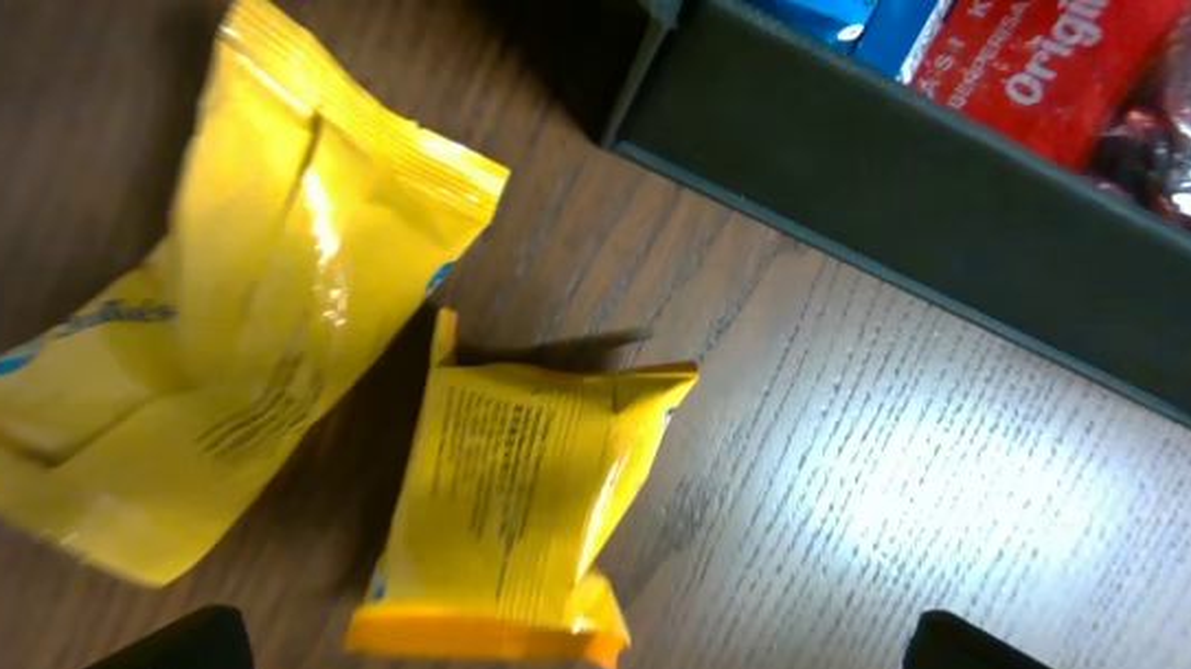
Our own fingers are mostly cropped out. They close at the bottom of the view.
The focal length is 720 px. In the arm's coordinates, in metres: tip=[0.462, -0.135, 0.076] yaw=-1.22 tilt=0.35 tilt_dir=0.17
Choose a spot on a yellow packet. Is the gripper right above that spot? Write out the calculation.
Yellow packet: pixel (115, 437)
Going straight down, the gripper lands at: (549, 531)
Gap right in the image ≈ -0.085 m
Gap up in the image ≈ 0.021 m
Image right, in the arm's axes = (cos(yaw), sin(yaw)) = (cos(-1.22), sin(-1.22)) = (0.344, -0.939)
Image up, in the arm's axes = (-sin(yaw), cos(yaw)) = (0.939, 0.344)
Move = gap right × image right + gap up × image up = -0.085 × (0.344, -0.939) + 0.021 × (0.939, 0.344) = (-0.010, 0.087) m
New position = tip + move = (0.462, -0.135) + (-0.010, 0.087) = (0.452, -0.048) m
Length of the move = √((-0.010)² + 0.087²) = 0.088 m
Lined up (within 0.02 m)? 0.088 ≥ 0.02, so no
